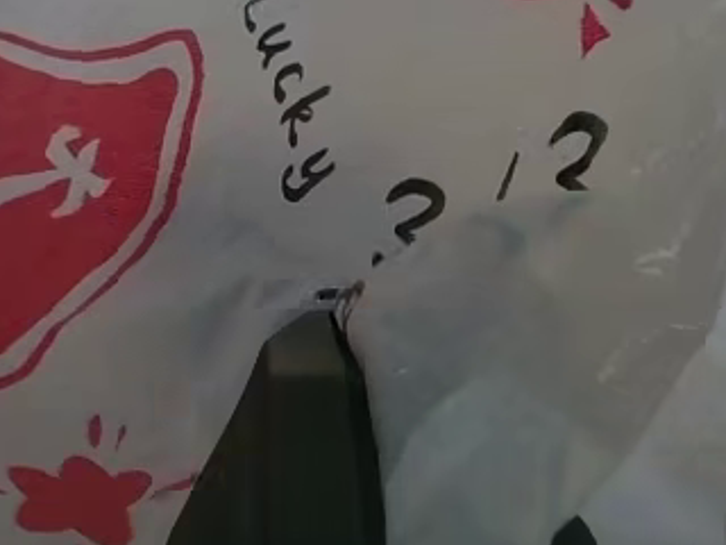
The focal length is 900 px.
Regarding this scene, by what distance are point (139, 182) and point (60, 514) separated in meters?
0.050

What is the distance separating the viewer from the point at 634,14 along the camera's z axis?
101 mm

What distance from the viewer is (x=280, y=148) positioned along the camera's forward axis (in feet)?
0.395

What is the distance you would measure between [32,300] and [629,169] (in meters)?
0.081

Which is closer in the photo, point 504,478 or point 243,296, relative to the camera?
point 504,478

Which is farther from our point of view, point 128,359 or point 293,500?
point 128,359

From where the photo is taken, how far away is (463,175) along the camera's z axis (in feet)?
0.331

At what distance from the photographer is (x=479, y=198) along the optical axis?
97 millimetres

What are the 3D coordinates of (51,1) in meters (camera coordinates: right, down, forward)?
(-0.055, -0.048, 0.156)

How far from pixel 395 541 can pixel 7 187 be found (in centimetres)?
9.5

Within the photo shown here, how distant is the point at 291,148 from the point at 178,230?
0.020 metres

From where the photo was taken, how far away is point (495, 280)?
0.260ft

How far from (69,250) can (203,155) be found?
0.94 inches

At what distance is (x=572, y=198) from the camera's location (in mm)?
84

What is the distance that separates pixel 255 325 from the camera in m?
0.109

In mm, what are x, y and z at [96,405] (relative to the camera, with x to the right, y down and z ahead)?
(-34, 17, 113)

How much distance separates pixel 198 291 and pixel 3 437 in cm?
3.1

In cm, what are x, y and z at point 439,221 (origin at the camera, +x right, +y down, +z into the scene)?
(0.8, -0.5, 9.9)

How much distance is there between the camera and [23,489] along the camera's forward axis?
0.350 feet

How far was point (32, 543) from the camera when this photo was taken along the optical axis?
103 mm

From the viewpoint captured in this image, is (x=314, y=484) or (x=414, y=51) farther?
(x=414, y=51)
